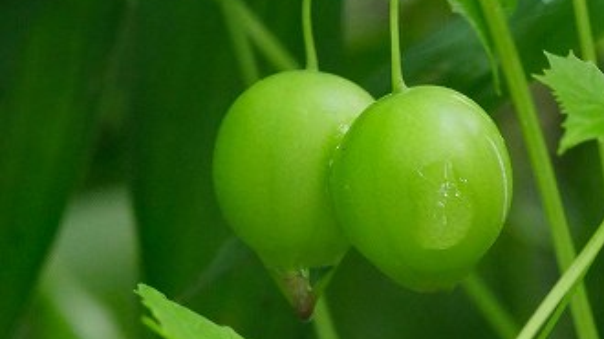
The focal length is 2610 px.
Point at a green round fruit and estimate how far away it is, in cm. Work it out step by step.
Position in the image: (423, 185)
Edge pixels: (423, 290), (425, 85)
Apparent size = √((425 − 423)² + (290 − 85)²) = 205 px
True size ≈ 1.4 cm
Distance = focal length × true size / apparent size = 2610 × 1.4 / 205 = 17.8 cm
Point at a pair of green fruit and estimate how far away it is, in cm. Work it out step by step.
Position in the image: (361, 178)
Edge pixels: (215, 156), (507, 200)
Apparent size = √((507 − 215)² + (200 − 156)²) = 295 px
True size ≈ 2.1 cm
Distance = focal length × true size / apparent size = 2610 × 2.1 / 295 = 18.6 cm
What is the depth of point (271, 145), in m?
0.188
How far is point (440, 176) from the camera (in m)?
0.181
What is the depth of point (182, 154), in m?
0.285
